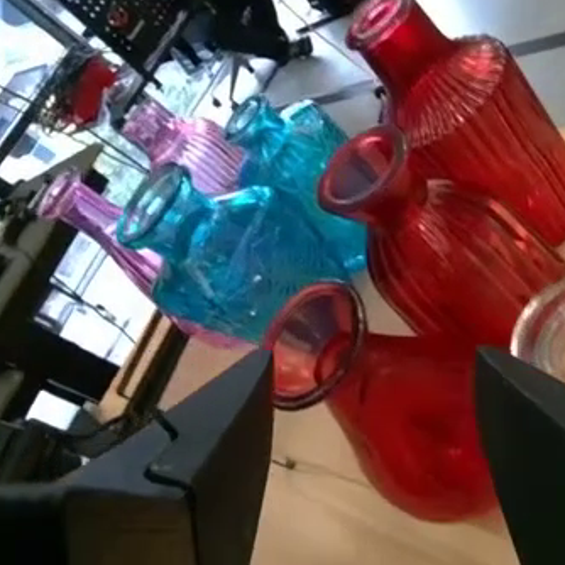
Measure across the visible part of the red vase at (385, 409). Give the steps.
Physical size ≈ 5.0 cm
Endpoints: (353, 448), (445, 340)
Size in the image = √((445 - 353)² + (448 - 340)²) = 142 px
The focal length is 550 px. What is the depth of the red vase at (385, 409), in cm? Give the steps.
Depth = focal length × physical size / size in the image = 550 × 5.0 / 142 = 19.4 cm
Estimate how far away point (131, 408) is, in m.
0.696
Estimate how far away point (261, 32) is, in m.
2.948
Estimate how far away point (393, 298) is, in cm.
20.8
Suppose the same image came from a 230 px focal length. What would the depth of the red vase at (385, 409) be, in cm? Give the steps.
Depth = focal length × physical size / size in the image = 230 × 5.0 / 142 = 8.1 cm
